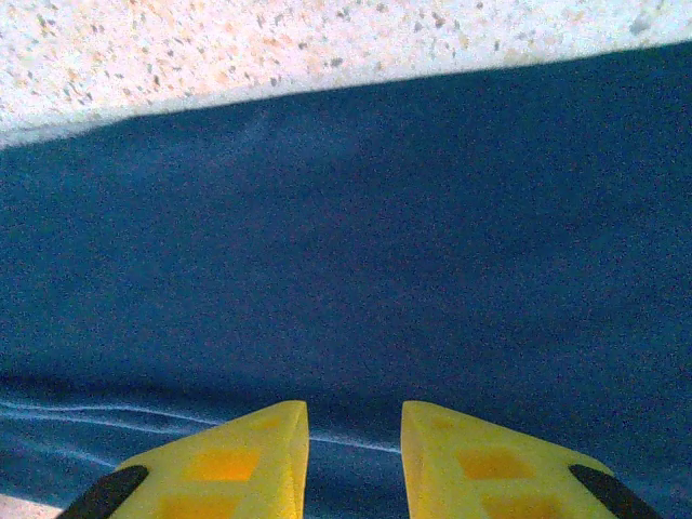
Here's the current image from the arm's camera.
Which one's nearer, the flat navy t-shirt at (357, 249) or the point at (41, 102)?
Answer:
flat navy t-shirt at (357, 249)
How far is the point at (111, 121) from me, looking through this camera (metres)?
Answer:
0.153
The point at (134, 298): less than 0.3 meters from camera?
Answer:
Yep
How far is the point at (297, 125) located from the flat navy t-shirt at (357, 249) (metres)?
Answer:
0.043
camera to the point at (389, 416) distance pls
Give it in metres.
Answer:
0.151
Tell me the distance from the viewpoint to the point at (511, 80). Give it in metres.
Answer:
0.111
